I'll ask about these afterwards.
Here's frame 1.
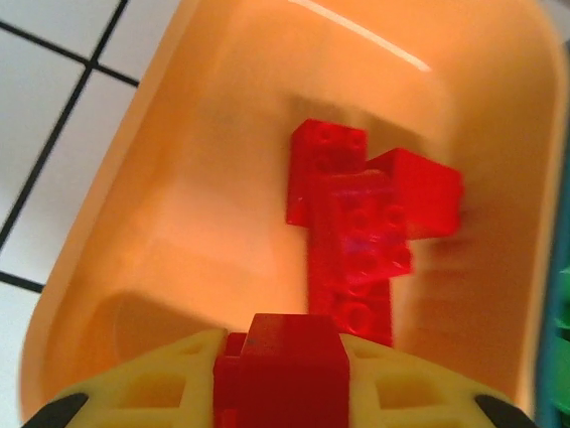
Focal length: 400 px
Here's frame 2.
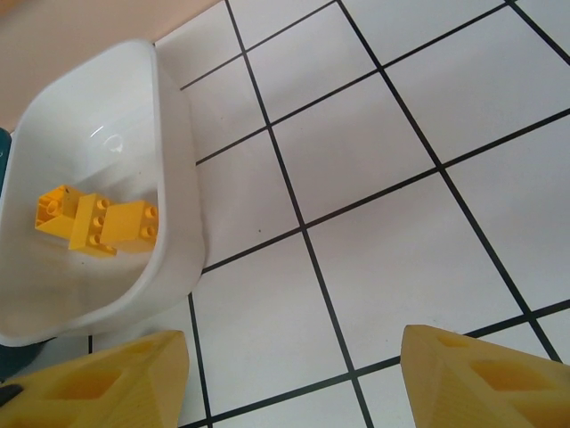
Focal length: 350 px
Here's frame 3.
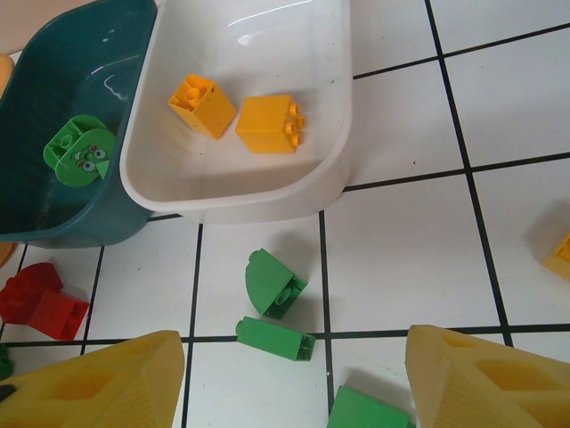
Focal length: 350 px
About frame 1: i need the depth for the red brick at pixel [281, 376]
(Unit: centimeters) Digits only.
6.7

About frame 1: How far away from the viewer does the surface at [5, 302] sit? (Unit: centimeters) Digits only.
15.3

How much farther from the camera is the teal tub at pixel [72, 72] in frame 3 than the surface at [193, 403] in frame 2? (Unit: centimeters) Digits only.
15.1

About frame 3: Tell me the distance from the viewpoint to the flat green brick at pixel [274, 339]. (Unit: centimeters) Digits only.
20.1

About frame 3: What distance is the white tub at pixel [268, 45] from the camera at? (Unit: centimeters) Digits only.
33.0

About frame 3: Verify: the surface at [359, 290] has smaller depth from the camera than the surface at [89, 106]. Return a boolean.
True

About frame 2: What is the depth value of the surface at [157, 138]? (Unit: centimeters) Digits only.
24.3

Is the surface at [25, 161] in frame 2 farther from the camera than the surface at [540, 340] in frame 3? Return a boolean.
True

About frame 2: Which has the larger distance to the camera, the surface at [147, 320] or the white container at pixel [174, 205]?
surface at [147, 320]

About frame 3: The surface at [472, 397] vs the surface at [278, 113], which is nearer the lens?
surface at [472, 397]

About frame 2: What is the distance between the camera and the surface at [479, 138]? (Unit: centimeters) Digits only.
22.7

